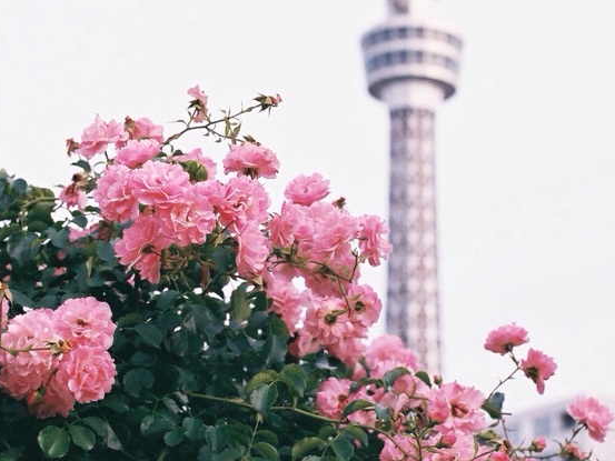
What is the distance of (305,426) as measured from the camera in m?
5.54

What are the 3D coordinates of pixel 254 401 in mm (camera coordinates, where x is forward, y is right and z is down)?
(5063, -182, 583)

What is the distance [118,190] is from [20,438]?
0.94 metres

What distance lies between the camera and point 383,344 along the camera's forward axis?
6398mm

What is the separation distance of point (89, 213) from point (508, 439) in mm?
1900

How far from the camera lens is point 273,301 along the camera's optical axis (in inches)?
222

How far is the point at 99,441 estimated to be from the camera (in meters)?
5.18

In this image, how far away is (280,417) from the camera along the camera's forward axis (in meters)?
5.42

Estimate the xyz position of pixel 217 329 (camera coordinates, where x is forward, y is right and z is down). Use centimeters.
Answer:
(546, -33, 36)

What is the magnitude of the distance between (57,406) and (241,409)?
74 centimetres

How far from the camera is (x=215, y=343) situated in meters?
5.58

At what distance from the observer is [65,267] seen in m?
5.85

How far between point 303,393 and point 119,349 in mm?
702

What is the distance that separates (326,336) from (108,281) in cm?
86

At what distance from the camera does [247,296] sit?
5.57m

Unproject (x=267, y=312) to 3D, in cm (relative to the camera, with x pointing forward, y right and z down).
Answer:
(559, -15, 31)

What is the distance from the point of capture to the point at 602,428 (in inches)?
241

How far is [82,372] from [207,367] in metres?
0.75
